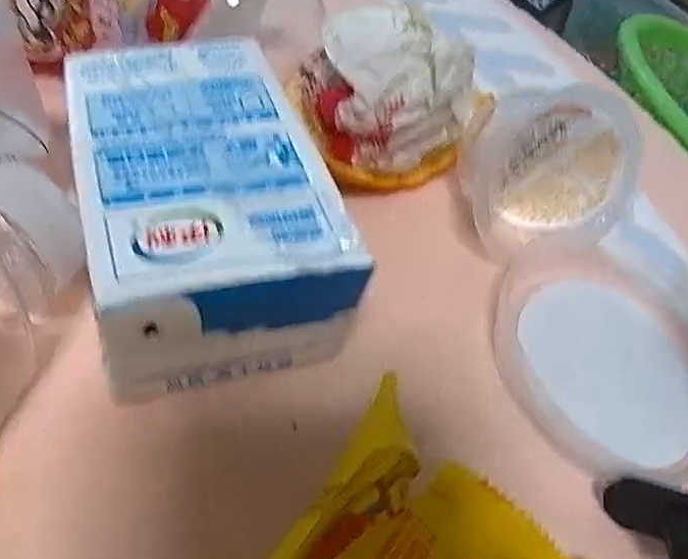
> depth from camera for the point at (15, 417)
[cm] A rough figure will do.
Roughly 14 centimeters from the viewpoint.
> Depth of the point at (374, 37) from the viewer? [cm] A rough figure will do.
18 centimeters from the camera.
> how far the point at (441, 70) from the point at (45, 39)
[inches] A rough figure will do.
Looks like 6 inches.
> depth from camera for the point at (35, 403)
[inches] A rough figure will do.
It's 6 inches away.
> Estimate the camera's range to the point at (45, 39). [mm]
The point at (45, 39) sits about 211 millimeters away.
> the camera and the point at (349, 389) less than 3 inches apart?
No
